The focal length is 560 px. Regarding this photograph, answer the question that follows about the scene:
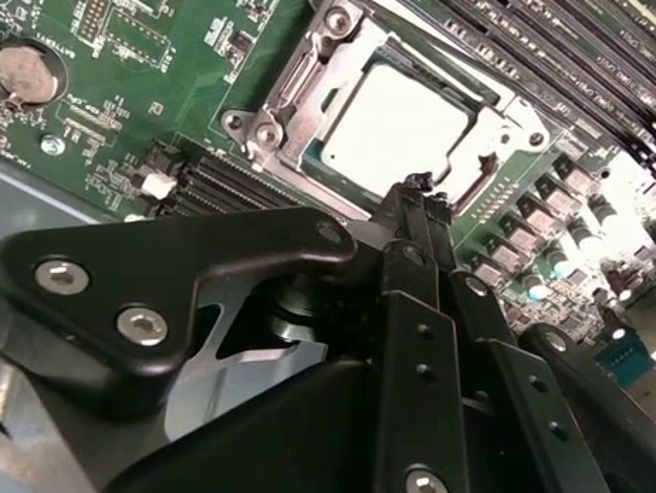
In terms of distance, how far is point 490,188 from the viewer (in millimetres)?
212

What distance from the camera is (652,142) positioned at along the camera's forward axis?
191mm

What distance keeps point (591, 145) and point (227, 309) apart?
0.16 metres

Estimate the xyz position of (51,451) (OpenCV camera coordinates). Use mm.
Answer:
(-33, 25, 70)

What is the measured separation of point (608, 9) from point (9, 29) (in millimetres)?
196

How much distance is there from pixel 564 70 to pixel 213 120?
0.12 meters

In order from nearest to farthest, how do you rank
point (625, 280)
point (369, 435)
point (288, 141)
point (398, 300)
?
point (369, 435) → point (398, 300) → point (288, 141) → point (625, 280)

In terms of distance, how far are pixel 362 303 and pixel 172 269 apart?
0.04m

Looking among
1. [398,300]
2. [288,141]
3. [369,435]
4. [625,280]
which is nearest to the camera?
[369,435]

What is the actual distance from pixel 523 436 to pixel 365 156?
0.14 m

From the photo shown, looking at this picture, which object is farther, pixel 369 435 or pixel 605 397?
pixel 605 397

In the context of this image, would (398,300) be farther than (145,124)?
No

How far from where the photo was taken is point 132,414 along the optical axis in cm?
7.3

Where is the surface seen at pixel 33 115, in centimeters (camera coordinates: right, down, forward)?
(-10.6, -4.7, 21.0)

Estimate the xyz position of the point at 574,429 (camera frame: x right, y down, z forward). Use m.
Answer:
(0.037, 0.028, 0.082)

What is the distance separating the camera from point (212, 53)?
19.2cm

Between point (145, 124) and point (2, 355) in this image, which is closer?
point (2, 355)

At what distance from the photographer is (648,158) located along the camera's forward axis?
18.6 centimetres

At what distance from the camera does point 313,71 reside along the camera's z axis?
18.7 centimetres

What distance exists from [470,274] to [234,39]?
0.12 meters

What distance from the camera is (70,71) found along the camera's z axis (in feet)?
0.66

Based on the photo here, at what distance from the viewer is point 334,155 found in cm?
20.1

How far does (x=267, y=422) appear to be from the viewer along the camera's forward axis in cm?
7.3
